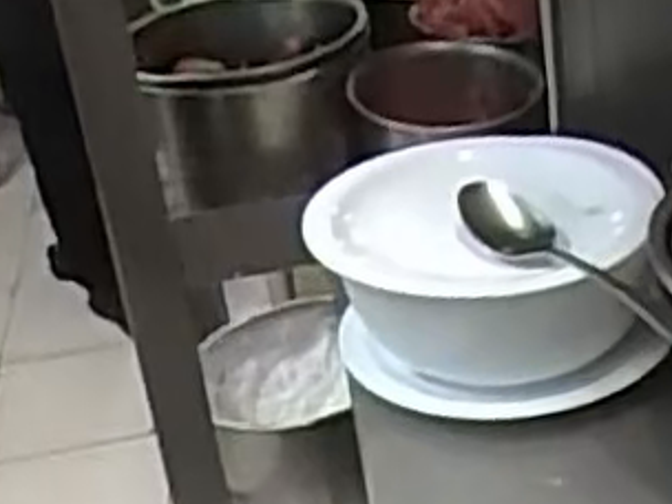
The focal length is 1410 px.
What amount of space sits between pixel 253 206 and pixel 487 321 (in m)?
0.237

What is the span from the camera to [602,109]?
37.88 inches

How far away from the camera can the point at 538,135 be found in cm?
86.6

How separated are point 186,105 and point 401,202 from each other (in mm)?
193

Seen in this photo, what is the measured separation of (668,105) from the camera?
0.903 m

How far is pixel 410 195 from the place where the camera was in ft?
2.663

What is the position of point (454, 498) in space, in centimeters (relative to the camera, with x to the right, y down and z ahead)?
(6.0, 12.5, 71.6)

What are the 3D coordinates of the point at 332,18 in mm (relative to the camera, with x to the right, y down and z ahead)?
(-2, -165, 1003)

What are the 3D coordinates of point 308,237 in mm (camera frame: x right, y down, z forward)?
(-14, -8, 785)

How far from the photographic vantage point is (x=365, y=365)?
808mm

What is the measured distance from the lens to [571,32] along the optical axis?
3.140 ft

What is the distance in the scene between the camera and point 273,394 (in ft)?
4.393

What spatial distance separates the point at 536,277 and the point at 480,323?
0.038 meters

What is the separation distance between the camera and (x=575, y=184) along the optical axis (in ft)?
2.718

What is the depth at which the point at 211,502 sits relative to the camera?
39.75 inches
